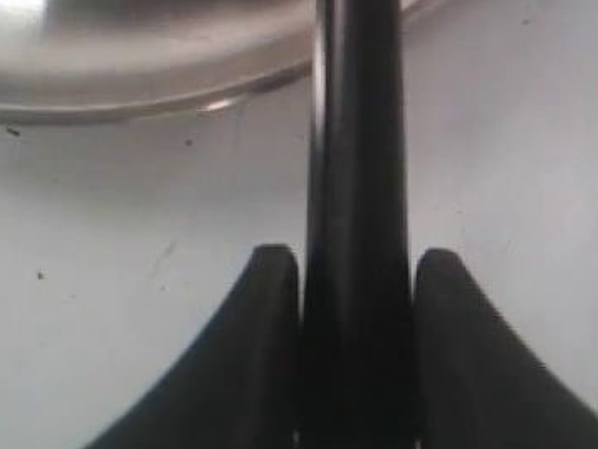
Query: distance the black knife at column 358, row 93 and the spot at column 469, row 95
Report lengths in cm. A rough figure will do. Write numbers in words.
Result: six centimetres
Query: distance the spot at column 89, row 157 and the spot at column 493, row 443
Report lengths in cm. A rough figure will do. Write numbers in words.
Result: thirteen centimetres
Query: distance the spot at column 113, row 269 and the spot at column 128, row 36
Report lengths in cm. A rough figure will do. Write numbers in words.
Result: five centimetres
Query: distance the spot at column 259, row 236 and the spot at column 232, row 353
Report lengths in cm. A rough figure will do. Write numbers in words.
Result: nine centimetres
